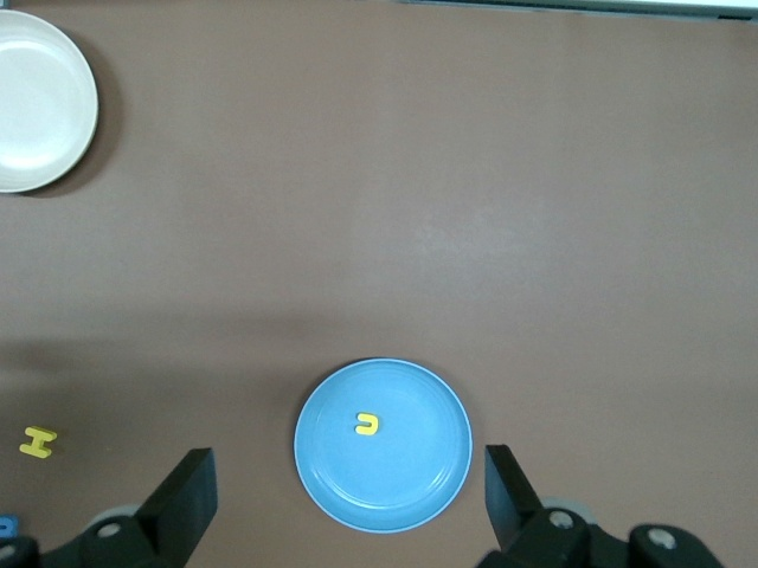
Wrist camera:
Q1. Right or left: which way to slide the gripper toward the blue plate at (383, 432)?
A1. right

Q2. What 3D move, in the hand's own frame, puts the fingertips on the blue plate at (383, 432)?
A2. 0.016 m right, 0.151 m down, 0.348 m forward

